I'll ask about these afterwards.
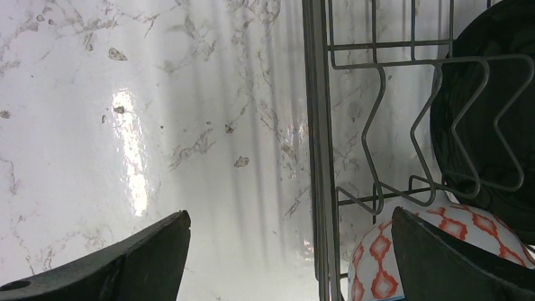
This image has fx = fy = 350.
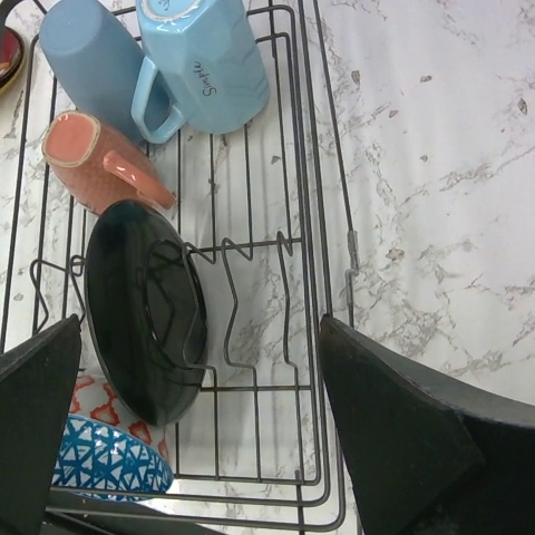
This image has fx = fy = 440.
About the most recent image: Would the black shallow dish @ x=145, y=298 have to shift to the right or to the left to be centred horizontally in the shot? right
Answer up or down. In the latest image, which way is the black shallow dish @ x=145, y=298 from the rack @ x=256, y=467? up
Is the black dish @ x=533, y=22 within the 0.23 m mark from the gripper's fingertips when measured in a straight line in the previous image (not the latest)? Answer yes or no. Yes.
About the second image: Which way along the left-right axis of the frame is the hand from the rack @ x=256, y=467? left
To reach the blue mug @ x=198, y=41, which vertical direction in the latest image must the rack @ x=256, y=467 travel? up
